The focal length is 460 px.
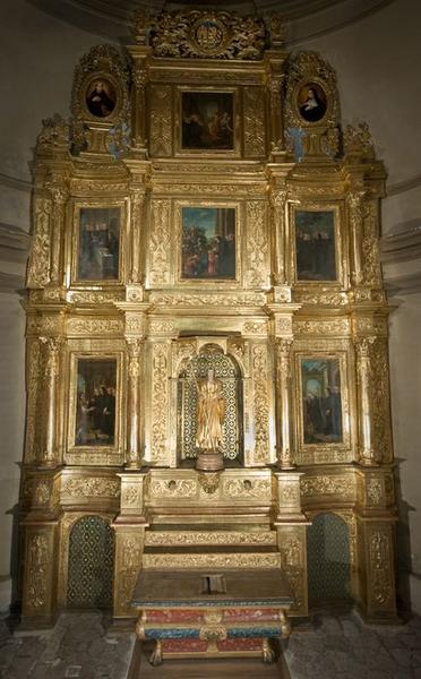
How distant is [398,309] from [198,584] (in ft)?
18.7

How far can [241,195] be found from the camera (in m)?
8.75

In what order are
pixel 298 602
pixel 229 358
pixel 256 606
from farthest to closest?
pixel 229 358 > pixel 298 602 > pixel 256 606

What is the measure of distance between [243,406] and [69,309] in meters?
3.58

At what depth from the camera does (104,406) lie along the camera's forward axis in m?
8.20

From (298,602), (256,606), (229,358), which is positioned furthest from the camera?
(229,358)

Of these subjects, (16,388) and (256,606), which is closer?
(256,606)

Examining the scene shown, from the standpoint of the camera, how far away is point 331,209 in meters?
8.82

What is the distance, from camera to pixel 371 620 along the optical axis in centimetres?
726

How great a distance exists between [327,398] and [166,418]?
2940mm

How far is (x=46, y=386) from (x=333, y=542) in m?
5.66

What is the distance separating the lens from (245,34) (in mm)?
9203

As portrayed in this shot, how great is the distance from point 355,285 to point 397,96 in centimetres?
377

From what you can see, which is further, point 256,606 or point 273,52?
point 273,52

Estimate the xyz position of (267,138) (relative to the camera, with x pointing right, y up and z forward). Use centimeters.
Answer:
(111, 391, 891)

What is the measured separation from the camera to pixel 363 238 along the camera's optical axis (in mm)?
8594

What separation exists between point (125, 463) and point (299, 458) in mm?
3055

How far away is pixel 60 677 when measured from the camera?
5844mm

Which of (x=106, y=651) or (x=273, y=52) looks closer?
(x=106, y=651)

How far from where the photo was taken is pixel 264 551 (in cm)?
702

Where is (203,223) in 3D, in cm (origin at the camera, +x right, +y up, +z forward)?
(-14, 221, 873)

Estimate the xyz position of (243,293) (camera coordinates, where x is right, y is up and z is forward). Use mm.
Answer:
(614, 843, 8414)

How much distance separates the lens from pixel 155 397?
820 centimetres
